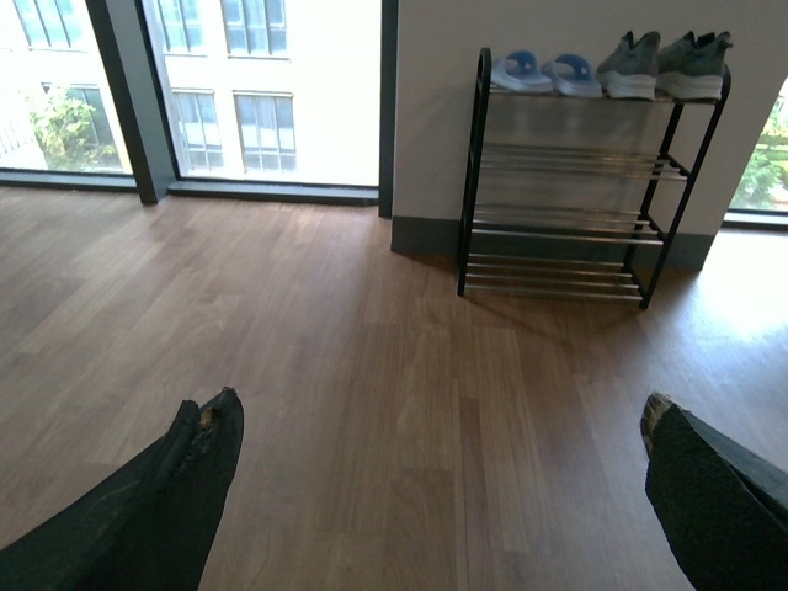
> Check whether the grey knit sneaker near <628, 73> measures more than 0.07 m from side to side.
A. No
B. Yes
B
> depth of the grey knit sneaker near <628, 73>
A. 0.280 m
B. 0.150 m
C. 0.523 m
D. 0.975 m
D
